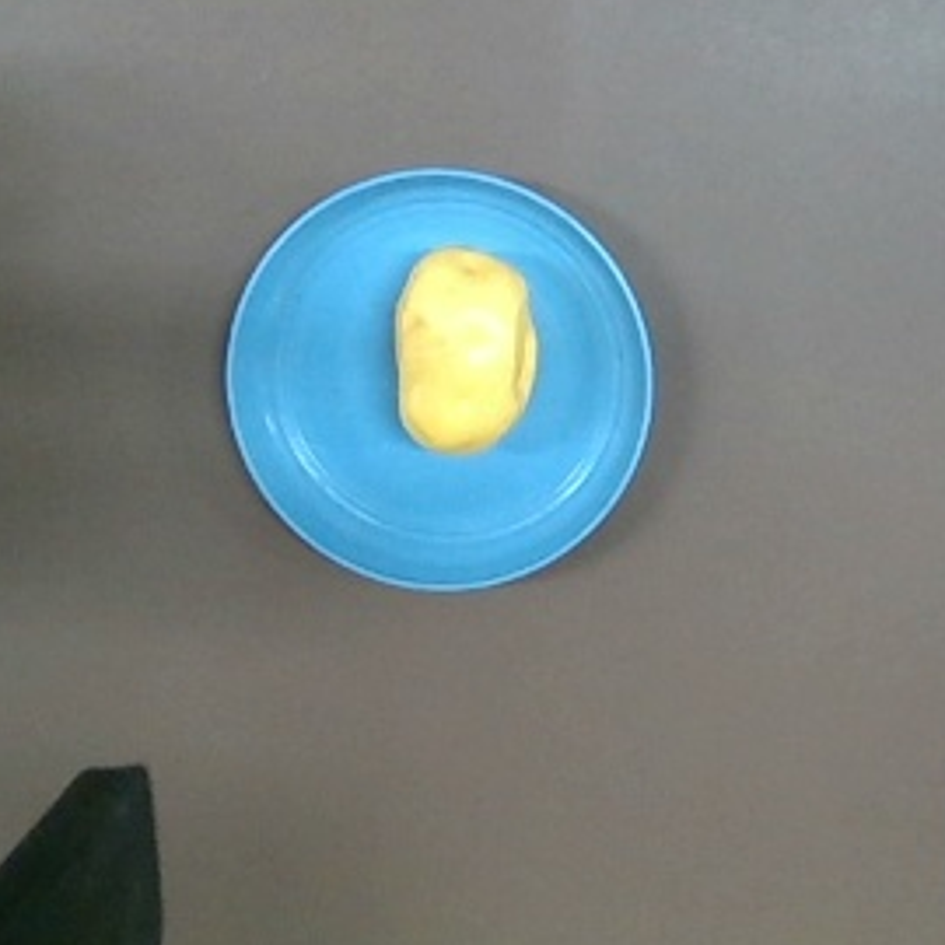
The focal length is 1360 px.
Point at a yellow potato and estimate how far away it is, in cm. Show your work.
Position in the image: (463, 313)
Endpoints: (467, 250), (467, 453)
Apparent size = 453 - 250 = 203 px
Actual size ~ 9.1 cm
Depth = focal length * actual size / apparent size = 1360 * 9.1 / 203 = 61.0 cm
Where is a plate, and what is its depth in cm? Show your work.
Position in the image: (407, 516)
Endpoints: (229, 379), (652, 379)
Apparent size = 652 - 229 = 423 px
Actual size ~ 19.8 cm
Depth = focal length * actual size / apparent size = 1360 * 19.8 / 423 = 63.7 cm
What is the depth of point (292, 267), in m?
0.631
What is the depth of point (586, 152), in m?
0.633
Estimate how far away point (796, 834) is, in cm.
67.2
